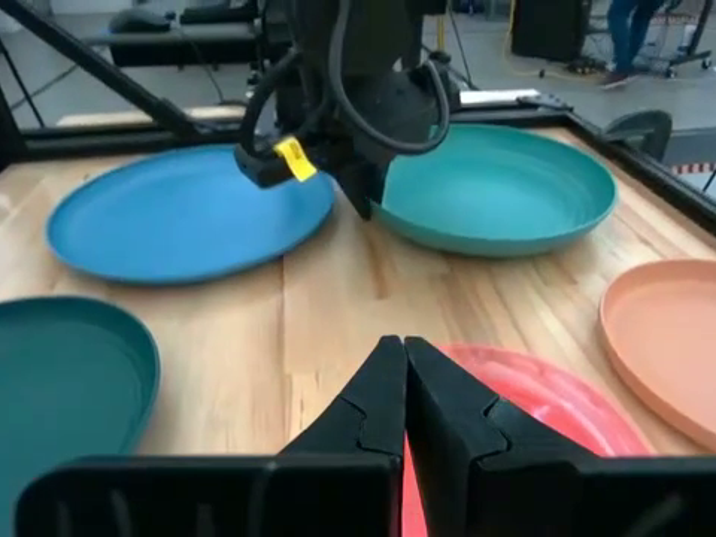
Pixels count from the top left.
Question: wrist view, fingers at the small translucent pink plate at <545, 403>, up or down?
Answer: down

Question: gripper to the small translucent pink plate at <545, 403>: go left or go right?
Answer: right

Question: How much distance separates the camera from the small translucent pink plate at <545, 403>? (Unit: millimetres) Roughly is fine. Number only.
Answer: 284

